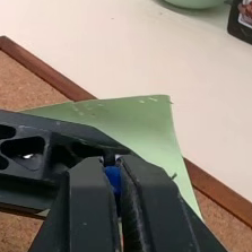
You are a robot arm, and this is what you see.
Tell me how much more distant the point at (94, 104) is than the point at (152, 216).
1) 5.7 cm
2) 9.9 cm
2)
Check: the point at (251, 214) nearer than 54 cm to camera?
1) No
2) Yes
2)
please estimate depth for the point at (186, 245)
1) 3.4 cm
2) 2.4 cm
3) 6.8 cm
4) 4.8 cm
3)
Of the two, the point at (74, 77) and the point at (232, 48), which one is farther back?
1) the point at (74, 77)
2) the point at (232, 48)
2)
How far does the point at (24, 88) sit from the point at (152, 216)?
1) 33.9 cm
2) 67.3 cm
1)
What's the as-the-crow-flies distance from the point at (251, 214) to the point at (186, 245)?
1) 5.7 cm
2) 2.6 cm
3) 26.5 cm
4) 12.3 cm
3)
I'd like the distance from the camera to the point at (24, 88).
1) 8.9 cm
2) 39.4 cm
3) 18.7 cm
2)
